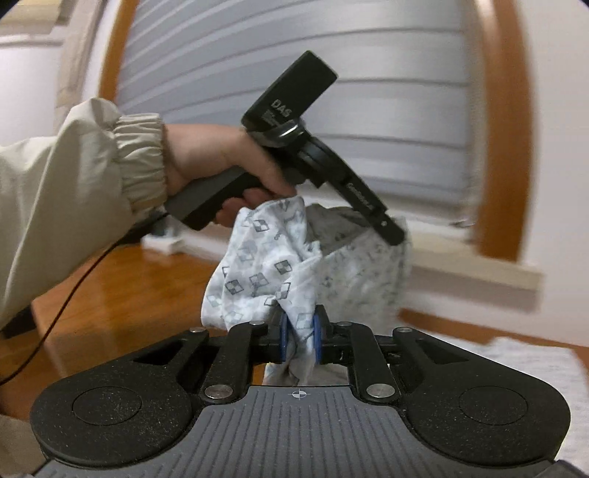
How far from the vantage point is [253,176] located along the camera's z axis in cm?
20.3

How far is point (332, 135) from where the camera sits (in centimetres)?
49.8

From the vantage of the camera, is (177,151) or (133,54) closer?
(177,151)

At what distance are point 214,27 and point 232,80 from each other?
22.6cm

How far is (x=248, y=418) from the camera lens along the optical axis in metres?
0.048

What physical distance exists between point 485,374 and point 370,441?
3.7cm

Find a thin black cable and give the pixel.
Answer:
[55, 324]

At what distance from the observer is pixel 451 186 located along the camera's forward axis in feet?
1.338

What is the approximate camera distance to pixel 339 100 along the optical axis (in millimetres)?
474

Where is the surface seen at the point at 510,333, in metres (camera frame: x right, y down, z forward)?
(0.314, 0.130, 0.312)

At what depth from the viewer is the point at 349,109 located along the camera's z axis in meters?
0.469

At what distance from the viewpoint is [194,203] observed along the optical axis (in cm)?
20.3

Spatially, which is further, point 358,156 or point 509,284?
point 358,156

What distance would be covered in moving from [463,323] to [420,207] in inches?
8.55

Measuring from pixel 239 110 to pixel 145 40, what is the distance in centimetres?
69.7

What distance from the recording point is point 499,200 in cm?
31.2

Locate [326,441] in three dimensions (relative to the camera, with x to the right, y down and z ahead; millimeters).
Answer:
(5, 36, 41)

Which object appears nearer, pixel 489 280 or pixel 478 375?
pixel 478 375
